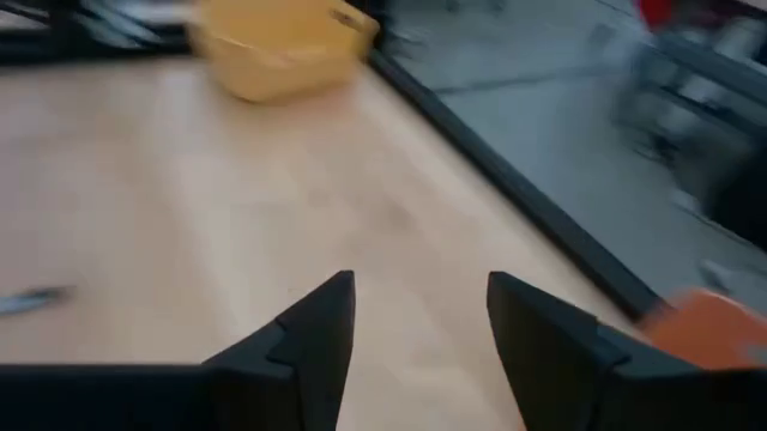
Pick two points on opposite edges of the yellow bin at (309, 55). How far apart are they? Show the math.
Physical span ≈ 20.4 cm
Opposite edges: (199, 50), (366, 50)
Span in the image = 366 - 199 = 167 px
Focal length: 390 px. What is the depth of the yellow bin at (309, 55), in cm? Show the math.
Depth = focal length * physical span / span in the image = 390 * 20.4 / 167 = 47.6 cm
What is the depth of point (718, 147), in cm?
241.4
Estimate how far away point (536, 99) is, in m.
2.52
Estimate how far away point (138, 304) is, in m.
0.27
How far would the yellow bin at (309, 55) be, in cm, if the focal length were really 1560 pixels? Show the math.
Depth = focal length * physical span / span in the image = 1560 * 20.4 / 167 = 190.6 cm
